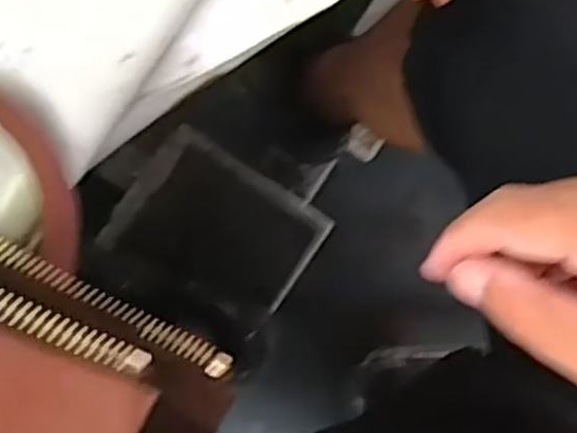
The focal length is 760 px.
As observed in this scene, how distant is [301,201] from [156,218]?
0.170 m

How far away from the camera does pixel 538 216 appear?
23.7cm

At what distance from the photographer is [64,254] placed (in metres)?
0.249

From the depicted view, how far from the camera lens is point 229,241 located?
0.917m

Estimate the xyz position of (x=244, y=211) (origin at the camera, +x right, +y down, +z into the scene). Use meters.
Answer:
(-0.049, -0.008, 0.926)

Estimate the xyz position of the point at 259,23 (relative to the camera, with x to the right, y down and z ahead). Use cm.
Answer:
(-1.0, -7.1, 28.1)

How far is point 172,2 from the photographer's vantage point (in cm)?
26.3

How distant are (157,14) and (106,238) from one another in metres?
0.669

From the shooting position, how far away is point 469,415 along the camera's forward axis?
48.9 cm

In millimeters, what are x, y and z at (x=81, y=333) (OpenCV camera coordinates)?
(-52, 29, 209)

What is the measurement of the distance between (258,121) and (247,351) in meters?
0.272

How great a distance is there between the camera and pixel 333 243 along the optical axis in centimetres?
97.1

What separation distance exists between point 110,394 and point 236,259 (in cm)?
70.6

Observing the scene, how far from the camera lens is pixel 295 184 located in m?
0.965

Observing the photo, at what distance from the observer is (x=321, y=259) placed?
96.5cm

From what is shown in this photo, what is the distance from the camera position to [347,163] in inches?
38.24

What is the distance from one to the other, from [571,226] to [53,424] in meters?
0.154

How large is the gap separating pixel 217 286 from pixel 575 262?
699 millimetres
